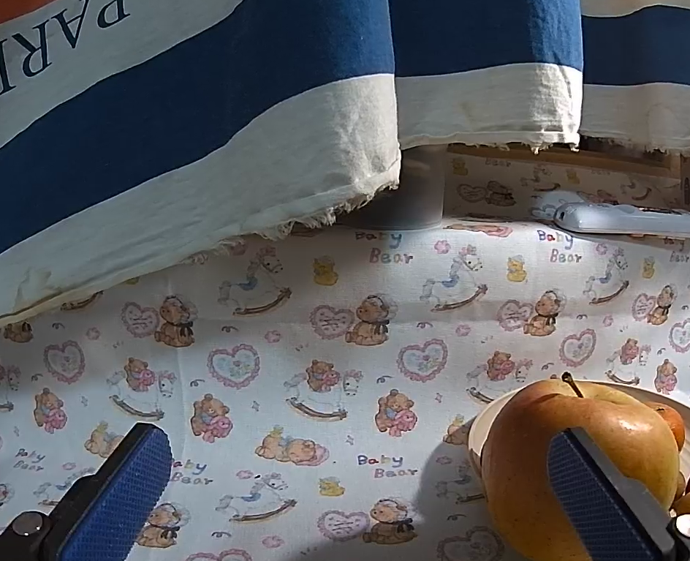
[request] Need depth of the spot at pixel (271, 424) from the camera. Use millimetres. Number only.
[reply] 300
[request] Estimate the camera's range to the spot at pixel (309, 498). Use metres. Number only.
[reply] 0.24
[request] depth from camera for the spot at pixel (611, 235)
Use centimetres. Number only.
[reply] 30
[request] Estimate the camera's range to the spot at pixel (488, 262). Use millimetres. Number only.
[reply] 293
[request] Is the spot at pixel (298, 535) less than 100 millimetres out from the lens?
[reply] no
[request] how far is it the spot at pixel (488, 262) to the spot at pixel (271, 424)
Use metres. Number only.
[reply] 0.19
